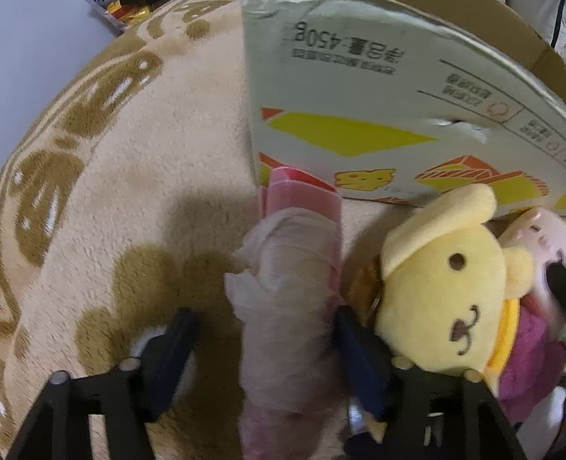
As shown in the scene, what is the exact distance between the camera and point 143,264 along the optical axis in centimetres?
12.2

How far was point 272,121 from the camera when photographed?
7.8cm

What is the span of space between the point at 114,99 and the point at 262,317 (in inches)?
8.15

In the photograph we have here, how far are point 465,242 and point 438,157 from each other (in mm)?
34

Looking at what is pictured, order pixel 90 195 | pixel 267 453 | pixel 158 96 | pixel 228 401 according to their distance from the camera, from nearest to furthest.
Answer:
pixel 267 453 → pixel 228 401 → pixel 90 195 → pixel 158 96

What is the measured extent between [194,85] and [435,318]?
0.20 m

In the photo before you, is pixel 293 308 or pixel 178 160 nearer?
pixel 293 308

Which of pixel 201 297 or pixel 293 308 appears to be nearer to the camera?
pixel 293 308

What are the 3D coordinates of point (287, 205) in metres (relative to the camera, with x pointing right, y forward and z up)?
(0.002, 0.105, 0.010)

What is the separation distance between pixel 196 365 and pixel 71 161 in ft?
0.57

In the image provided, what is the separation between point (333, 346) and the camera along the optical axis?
9.6cm

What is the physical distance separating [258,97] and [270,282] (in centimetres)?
6.2

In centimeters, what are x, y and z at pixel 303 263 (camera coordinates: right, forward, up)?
(0.8, 9.7, -1.3)

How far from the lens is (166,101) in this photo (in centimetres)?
15.6

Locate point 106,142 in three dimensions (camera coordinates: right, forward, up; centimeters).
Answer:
(-12.1, 14.4, 6.3)

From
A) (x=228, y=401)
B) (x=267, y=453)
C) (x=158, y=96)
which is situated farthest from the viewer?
(x=158, y=96)

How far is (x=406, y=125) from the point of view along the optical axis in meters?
0.07

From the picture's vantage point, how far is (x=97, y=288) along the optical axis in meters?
0.11

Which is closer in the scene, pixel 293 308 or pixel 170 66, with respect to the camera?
pixel 293 308

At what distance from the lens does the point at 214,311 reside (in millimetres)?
118

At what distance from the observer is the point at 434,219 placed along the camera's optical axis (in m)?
0.08

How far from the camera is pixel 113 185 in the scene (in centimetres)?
13.6

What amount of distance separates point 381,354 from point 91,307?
0.460 ft
